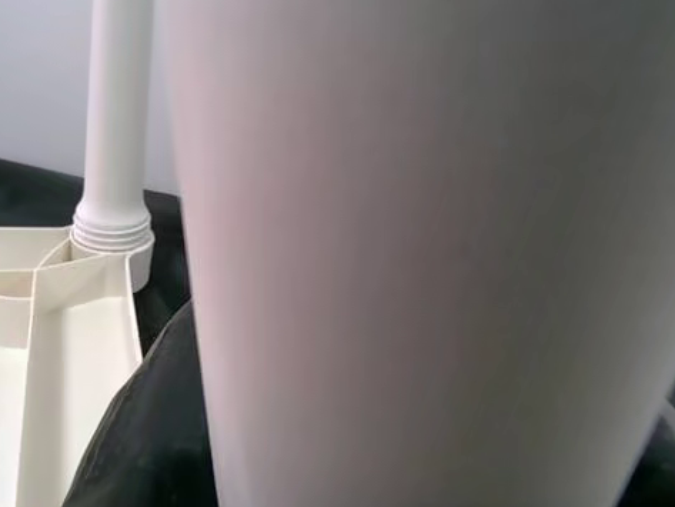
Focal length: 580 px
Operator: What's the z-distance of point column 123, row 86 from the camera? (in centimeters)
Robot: 40.2
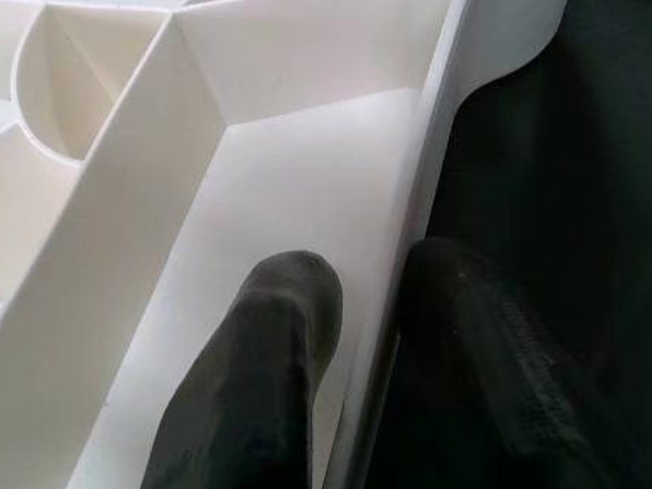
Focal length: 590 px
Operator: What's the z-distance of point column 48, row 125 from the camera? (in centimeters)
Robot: 14.0
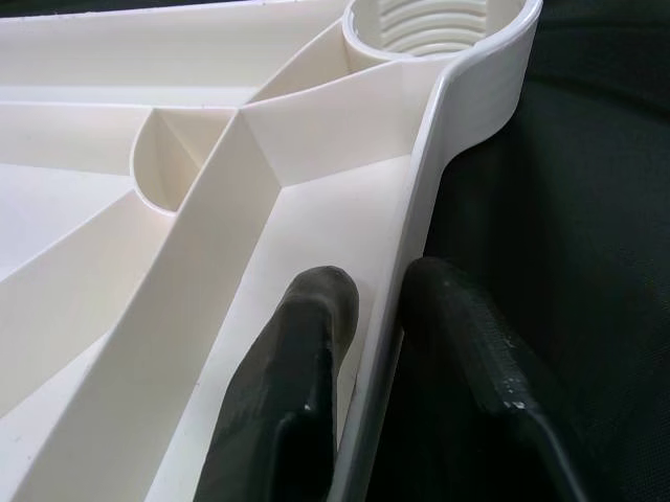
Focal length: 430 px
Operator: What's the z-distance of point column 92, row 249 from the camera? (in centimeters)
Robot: 13.5
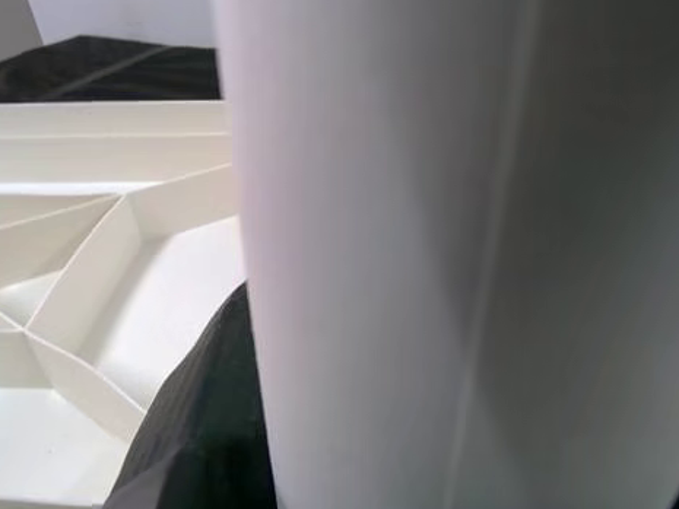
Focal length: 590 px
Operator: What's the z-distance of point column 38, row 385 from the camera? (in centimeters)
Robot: 26.3
